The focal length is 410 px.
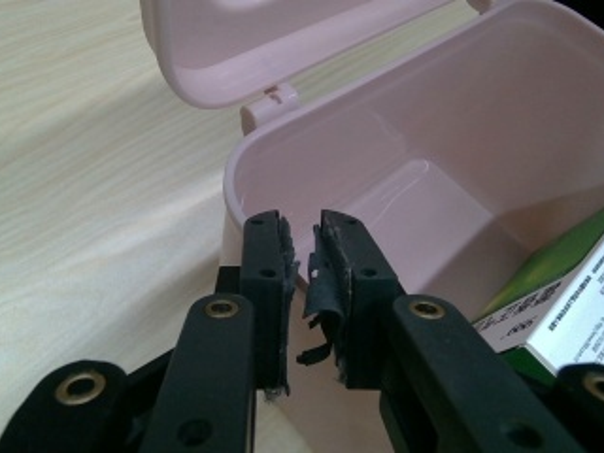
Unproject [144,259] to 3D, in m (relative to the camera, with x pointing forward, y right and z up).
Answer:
(0.230, -0.091, -0.019)

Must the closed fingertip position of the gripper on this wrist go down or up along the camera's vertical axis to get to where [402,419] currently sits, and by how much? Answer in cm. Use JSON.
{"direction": "down", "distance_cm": 2.5}

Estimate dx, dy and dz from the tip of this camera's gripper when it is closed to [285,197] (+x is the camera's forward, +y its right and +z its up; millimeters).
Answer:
(69, -7, 21)

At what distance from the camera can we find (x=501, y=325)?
0.644ft

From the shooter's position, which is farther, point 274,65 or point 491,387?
point 274,65

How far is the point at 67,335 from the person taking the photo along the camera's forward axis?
0.200m

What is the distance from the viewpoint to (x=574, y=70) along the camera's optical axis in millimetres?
226

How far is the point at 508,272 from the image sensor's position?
28.5 centimetres

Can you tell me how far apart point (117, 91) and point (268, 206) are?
18.8cm

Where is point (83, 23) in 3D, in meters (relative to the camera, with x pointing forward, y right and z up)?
(0.312, -0.175, 0.163)

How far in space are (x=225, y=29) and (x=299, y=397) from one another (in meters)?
0.140

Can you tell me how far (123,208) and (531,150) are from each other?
0.828 ft

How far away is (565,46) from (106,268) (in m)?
0.272

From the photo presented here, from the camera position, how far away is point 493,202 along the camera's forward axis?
30.1 centimetres

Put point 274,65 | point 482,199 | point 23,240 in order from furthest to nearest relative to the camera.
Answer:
point 482,199, point 23,240, point 274,65

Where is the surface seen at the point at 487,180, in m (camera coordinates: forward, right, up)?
(0.295, 0.128, 0.032)

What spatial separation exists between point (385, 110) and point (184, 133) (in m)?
0.150

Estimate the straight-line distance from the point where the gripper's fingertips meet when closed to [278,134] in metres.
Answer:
0.037

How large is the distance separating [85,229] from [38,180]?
0.046 m

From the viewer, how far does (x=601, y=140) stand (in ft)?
0.768

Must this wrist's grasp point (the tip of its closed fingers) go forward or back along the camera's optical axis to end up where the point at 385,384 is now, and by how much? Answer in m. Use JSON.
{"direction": "back", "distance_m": 0.036}

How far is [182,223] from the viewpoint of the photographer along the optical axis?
0.812 ft

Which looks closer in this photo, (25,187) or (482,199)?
(25,187)

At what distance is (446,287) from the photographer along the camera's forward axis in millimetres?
269

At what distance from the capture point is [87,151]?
25.6 centimetres

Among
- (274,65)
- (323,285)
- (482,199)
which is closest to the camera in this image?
(323,285)

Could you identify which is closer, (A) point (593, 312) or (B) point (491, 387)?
(B) point (491, 387)
